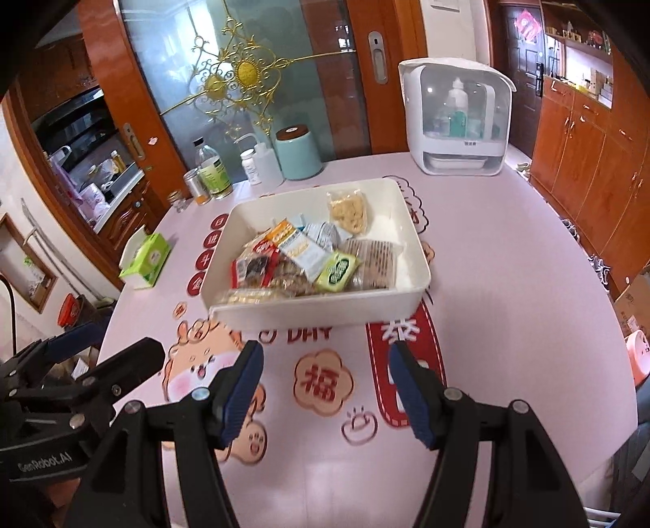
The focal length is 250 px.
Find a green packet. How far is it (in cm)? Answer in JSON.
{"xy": [341, 265], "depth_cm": 34.5}
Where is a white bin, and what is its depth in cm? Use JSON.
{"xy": [391, 224], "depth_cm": 45.7}
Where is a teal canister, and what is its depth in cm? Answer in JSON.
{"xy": [296, 149], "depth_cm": 55.8}
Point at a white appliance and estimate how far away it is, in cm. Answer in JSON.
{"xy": [457, 101], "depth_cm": 40.0}
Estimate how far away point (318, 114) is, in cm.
60.1
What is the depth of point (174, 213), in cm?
70.1
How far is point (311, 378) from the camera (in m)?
0.312
